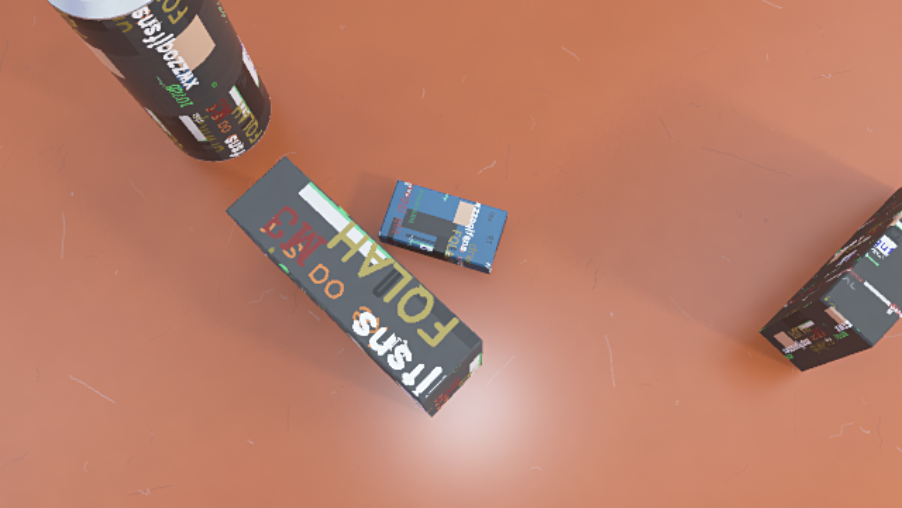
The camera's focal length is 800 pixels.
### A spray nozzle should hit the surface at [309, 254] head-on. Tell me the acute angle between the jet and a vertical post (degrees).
0

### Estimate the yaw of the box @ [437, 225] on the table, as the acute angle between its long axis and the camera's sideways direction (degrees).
18

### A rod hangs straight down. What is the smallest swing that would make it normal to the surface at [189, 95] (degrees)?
90

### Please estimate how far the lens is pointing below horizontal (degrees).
74

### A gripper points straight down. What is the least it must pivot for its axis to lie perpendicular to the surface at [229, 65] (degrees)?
90

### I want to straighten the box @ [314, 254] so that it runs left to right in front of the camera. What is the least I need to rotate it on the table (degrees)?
44

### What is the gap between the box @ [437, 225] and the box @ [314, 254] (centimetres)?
0.9

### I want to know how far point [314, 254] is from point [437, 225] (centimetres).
7.6

